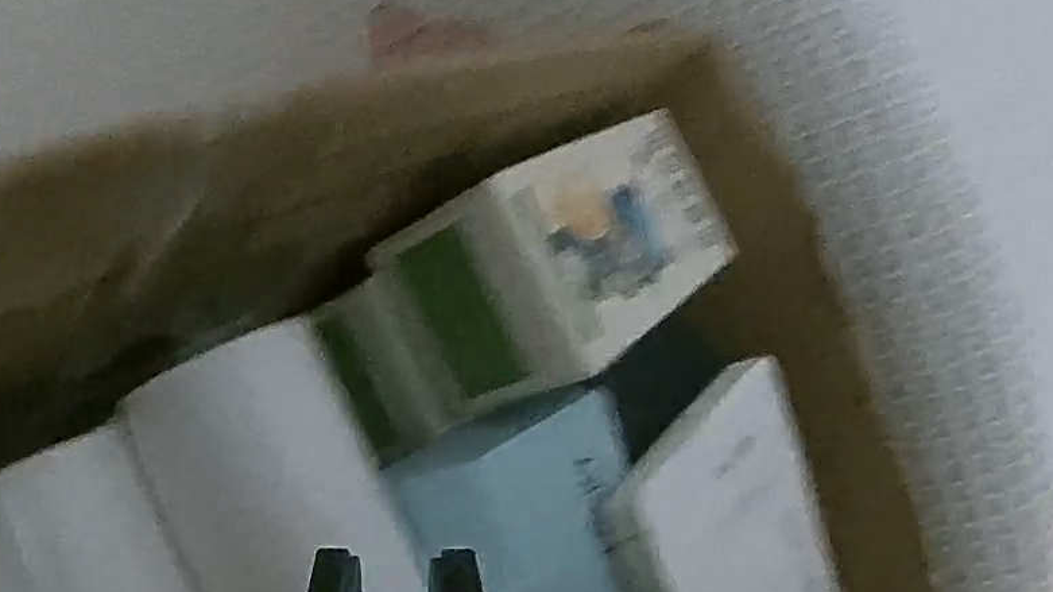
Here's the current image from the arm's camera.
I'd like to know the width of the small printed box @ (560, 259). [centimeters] 5
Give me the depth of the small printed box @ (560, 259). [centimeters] 17
